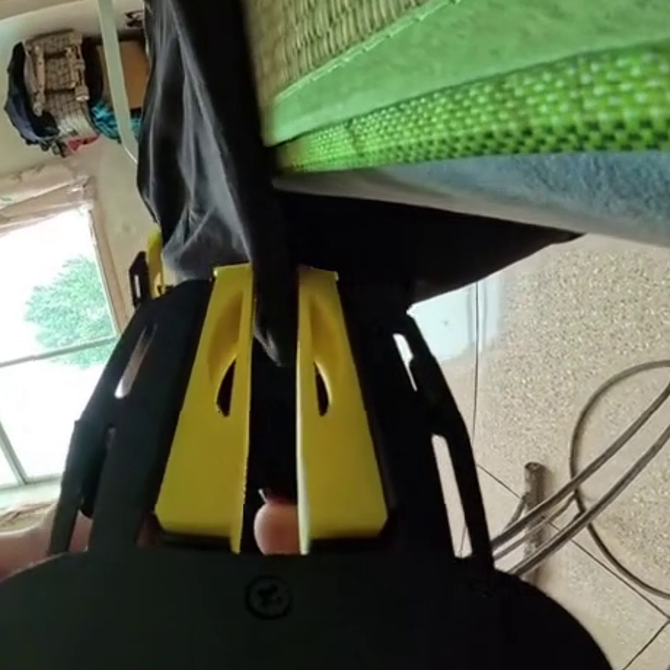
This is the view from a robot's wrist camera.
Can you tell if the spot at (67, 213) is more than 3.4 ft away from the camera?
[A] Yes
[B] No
A

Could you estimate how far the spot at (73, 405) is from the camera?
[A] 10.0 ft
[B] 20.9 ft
A

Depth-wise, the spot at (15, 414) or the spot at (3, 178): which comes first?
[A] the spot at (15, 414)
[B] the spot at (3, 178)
B

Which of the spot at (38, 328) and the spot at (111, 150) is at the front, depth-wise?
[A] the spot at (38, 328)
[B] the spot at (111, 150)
B

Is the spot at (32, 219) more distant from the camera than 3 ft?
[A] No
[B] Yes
B

